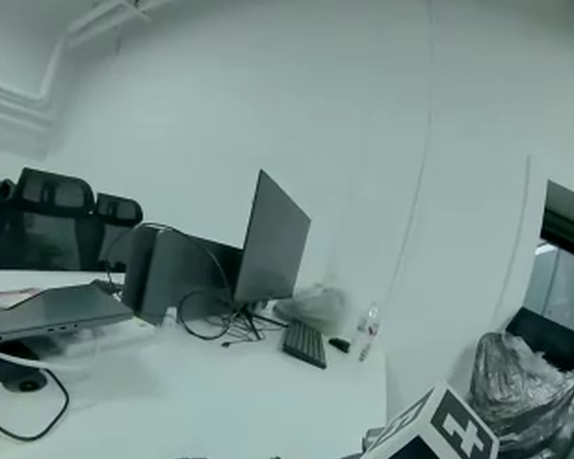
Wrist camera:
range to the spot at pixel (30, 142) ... 2.36 m
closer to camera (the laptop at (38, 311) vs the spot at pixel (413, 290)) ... the laptop at (38, 311)
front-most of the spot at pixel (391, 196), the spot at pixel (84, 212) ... the spot at pixel (84, 212)
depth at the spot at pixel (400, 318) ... 1.34 m
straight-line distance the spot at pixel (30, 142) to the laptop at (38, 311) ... 3.34 m
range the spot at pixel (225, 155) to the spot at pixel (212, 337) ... 1.36 m
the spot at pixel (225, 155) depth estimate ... 1.80 m
